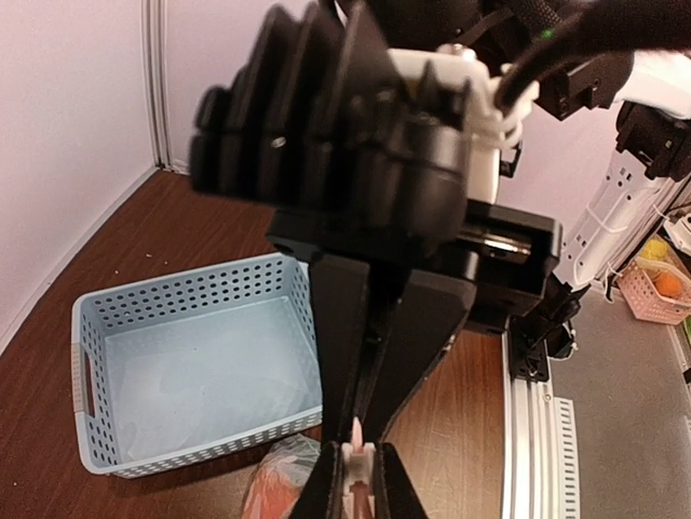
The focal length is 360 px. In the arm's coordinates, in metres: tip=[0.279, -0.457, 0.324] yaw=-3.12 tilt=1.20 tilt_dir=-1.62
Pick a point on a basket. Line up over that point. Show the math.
Basket: pixel (195, 368)
Going straight down, the gripper lands at: (359, 459)
Gap right in the picture: about -0.151 m
Gap up in the picture: about 0.169 m
Picture right, in the arm's axes = (cos(yaw), sin(yaw)) = (cos(-3.12), sin(-3.12)) = (-1.000, -0.022)
Picture up, in the arm's axes = (-sin(yaw), cos(yaw)) = (0.022, -1.000)
Move = gap right * picture right + gap up * picture up = -0.151 * (-1.000, -0.022) + 0.169 * (0.022, -1.000) = (0.155, -0.166) m
New position = tip + move = (0.279, -0.457) + (0.155, -0.166) = (0.434, -0.623) m
Length of the move = sqrt(0.155^2 + (-0.166)^2) = 0.227 m
Already lined up (within 0.02 m)? 0.227 >= 0.02, so no
